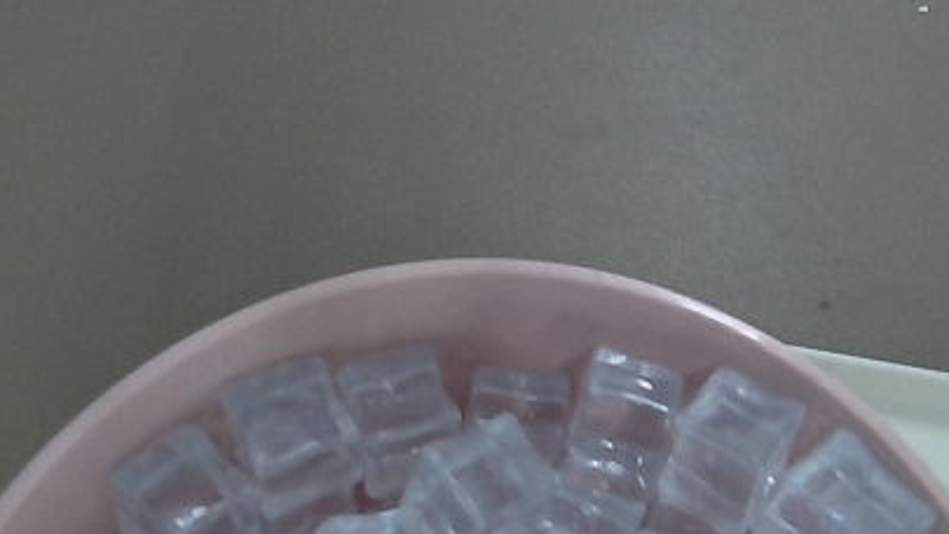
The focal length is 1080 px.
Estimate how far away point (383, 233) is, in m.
0.329
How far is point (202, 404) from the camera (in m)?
0.214
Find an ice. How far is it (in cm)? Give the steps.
Position in the image: (394, 394)
Opposite edges: (363, 433), (458, 409)
Apparent span = √((458 - 363)² + (433 - 409)²) = 98 px
Physical span ≈ 2.1 cm
Distance = focal length · physical span / apparent span = 1080 · 2.1 / 98 = 23.1 cm
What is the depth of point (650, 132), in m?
0.348
